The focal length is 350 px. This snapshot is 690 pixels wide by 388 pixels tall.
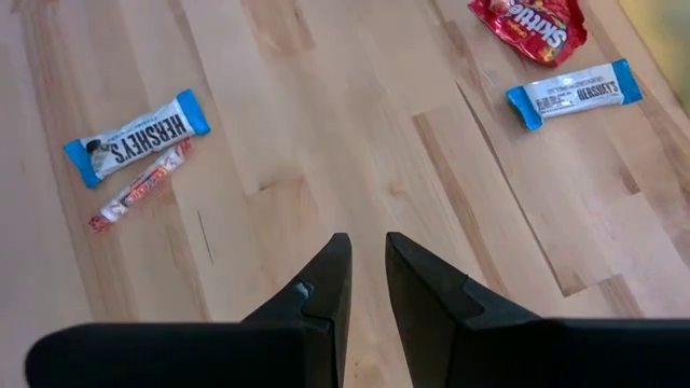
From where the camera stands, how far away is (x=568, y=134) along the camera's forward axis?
256mm

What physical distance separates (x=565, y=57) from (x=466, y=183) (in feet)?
0.425

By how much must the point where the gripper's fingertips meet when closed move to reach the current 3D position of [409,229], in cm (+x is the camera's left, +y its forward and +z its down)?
(-3.5, 13.1, 0.7)

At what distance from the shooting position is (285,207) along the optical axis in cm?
24.3

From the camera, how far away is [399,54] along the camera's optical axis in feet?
0.884

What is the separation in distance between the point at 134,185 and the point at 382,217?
168 millimetres

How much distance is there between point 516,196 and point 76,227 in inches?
12.02

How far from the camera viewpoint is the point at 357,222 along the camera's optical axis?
24.1 cm

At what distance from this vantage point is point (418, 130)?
25.6 cm

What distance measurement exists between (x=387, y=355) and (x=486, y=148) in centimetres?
15.8

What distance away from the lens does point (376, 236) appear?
23.9 cm

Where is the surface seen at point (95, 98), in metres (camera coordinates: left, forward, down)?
(0.184, 0.260, -0.069)

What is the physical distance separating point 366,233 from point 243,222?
0.276 ft

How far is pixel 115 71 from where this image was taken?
0.265 meters

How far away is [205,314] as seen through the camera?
0.744 ft

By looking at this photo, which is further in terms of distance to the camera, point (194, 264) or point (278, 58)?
point (278, 58)

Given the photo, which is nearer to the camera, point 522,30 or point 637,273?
point 637,273

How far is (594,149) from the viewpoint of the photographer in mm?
253

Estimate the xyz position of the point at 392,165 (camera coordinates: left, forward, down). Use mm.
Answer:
(-36, 250, -18)

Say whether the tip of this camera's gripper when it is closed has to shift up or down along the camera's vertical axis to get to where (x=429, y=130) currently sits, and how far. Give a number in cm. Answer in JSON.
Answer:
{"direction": "up", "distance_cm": 6.2}

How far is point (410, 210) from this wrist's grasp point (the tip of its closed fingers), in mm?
138

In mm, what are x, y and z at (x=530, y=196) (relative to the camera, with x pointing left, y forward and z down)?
(-132, 245, 4)

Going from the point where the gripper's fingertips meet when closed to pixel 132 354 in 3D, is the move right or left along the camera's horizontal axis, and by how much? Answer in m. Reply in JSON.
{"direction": "left", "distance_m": 0.032}

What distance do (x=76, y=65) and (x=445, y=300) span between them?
0.321 meters

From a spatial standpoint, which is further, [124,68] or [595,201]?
[124,68]
